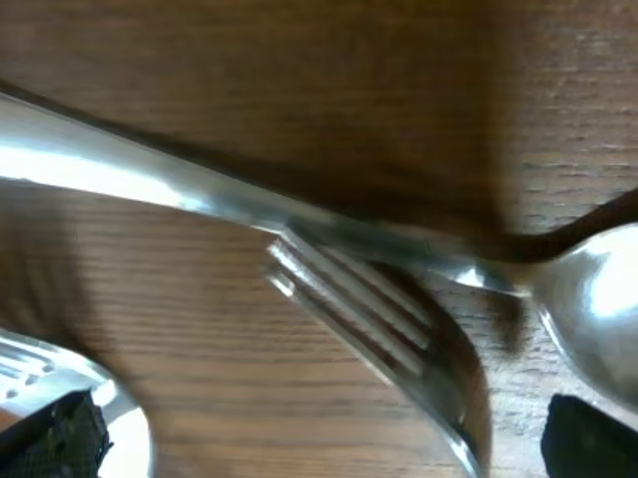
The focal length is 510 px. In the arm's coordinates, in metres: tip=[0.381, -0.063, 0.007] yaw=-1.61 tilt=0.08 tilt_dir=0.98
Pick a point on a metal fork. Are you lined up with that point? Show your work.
Metal fork: at (402, 338)
Going straight down, the gripper lands at: (323, 363)
Offset right in the picture ≈ 0.017 m
Offset up in the picture ≈ 0.010 m
Picture right, in the arm's axes = (cos(yaw), sin(yaw)) = (cos(-1.61), sin(-1.61)) = (-0.039, -0.999)
Picture up, in the arm's axes = (-sin(yaw), cos(yaw)) = (0.999, -0.039)
Move = offset right · picture right + offset up · picture up = 0.017 · (-0.039, -0.999) + 0.010 · (0.999, -0.039) = (0.009, -0.017) m
Goal = tip + move = (0.381, -0.063) + (0.009, -0.017) = (0.390, -0.080) m
Length of the move = √(0.009² + (-0.017)²) = 0.019 m
Lined up (within 0.02 m)? 0.019 < 0.02, so yes
